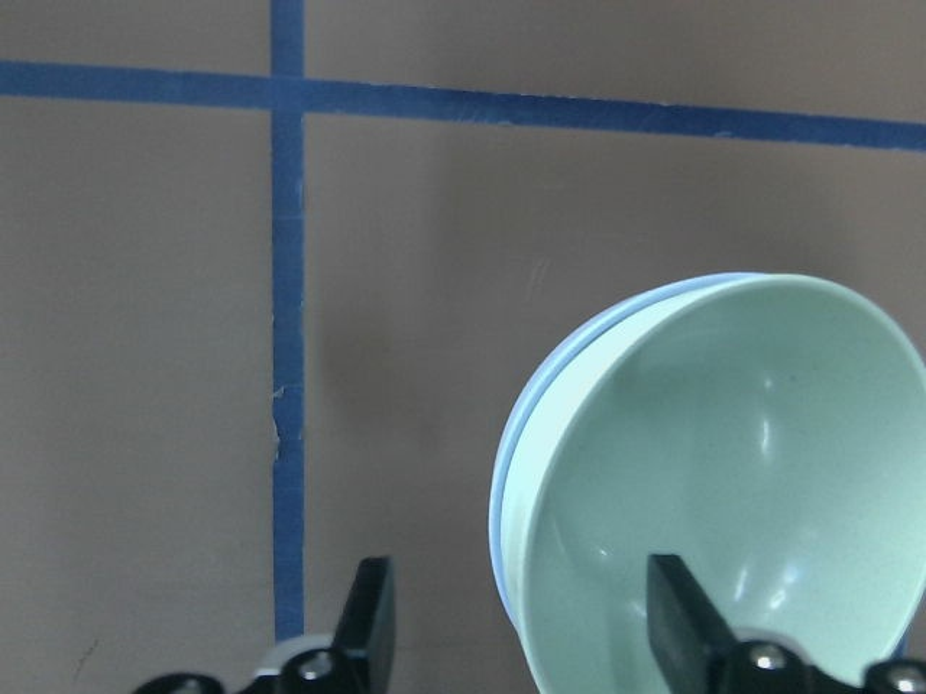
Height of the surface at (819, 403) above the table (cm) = 3
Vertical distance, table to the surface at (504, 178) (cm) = 0
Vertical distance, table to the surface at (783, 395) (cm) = 2
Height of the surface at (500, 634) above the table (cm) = 0
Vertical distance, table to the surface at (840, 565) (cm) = 4
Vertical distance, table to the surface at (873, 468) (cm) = 4
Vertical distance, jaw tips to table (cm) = 8
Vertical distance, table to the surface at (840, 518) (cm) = 4
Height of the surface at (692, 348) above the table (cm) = 2
